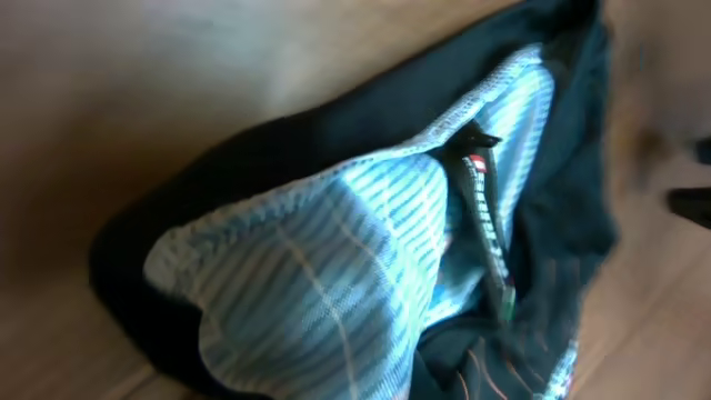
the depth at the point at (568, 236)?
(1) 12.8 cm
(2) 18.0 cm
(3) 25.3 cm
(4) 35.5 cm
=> 2
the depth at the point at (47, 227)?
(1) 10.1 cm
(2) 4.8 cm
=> 1
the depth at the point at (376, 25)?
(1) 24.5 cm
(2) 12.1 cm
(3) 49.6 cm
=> 2
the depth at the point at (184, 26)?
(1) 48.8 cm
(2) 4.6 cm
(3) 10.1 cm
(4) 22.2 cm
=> 3
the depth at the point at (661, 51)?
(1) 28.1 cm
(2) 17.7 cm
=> 2
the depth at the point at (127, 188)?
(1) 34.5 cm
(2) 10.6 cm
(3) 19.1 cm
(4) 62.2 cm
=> 2
